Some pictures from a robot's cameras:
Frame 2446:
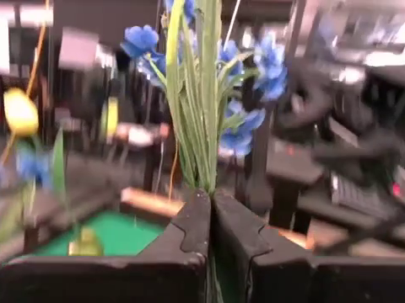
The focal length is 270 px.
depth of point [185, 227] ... 7.1 cm
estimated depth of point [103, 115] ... 225.6 cm
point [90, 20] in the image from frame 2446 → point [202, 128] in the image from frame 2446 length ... 367.4 cm
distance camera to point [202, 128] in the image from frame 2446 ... 11.4 cm
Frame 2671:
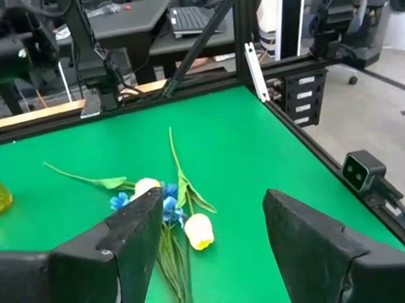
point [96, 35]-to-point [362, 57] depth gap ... 181.2 cm
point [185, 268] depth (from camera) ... 35.4 cm
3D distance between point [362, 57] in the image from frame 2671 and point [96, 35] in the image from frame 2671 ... 267.0 cm
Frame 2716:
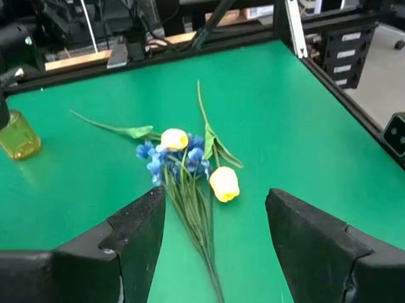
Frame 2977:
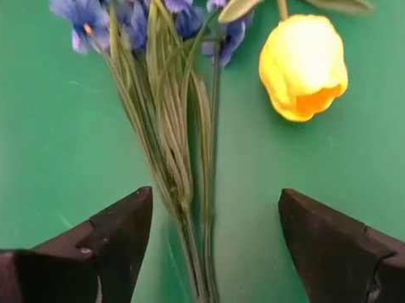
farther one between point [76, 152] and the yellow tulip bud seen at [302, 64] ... point [76, 152]
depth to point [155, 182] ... 13.3 cm
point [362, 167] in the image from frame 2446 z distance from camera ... 25.4 cm
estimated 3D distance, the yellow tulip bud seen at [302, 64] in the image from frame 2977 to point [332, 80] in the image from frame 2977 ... 1.4 cm
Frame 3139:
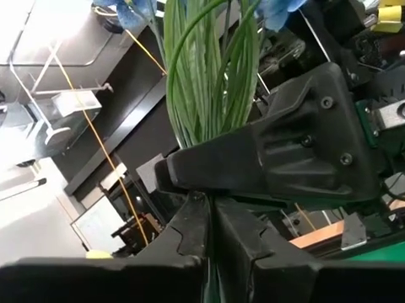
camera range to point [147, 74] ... 356.8 cm
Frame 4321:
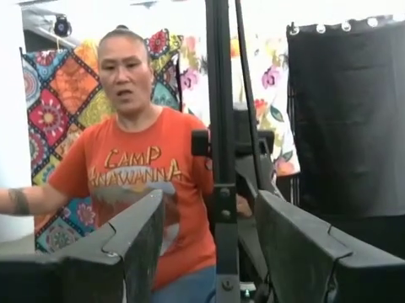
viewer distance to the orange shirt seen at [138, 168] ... 83.2 cm
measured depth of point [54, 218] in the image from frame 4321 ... 197.0 cm
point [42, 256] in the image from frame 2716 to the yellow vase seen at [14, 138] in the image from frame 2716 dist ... 54.1 cm
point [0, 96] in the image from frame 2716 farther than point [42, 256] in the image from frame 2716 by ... 20.0 cm
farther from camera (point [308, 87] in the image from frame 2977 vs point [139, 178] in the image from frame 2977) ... point [139, 178] in the image from frame 2977
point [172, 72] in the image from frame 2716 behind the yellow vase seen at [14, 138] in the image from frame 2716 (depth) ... 19.2 cm
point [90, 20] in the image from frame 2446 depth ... 316.2 cm
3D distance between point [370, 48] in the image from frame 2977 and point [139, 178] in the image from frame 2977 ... 14.1 cm
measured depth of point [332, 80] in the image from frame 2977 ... 11.2 cm
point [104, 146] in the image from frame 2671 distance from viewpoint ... 61.2 cm
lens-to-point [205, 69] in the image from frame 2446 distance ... 11.7 cm
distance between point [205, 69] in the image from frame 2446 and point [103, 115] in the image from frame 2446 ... 231.5 cm
